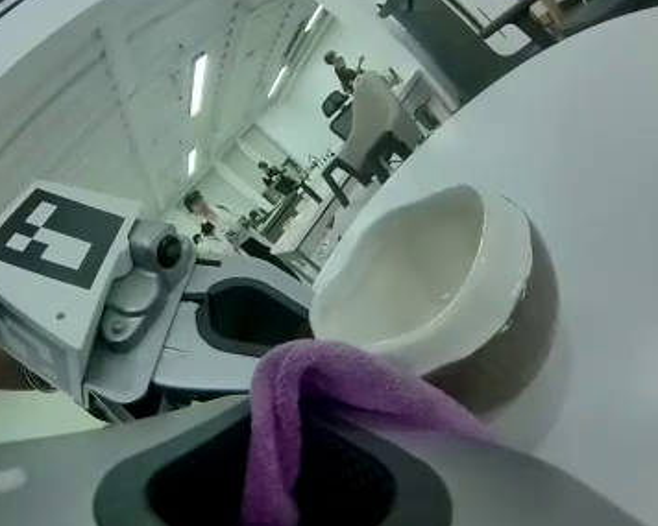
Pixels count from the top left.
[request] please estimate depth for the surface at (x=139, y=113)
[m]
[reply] ~2.640 metres
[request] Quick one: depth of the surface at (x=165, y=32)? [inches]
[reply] ~79.3 inches
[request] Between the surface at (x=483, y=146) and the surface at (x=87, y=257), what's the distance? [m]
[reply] ~0.325 metres
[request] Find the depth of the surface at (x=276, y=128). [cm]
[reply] ~467.2 centimetres
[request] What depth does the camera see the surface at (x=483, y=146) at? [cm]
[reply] ~25.8 centimetres
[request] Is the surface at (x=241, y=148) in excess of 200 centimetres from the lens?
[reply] Yep
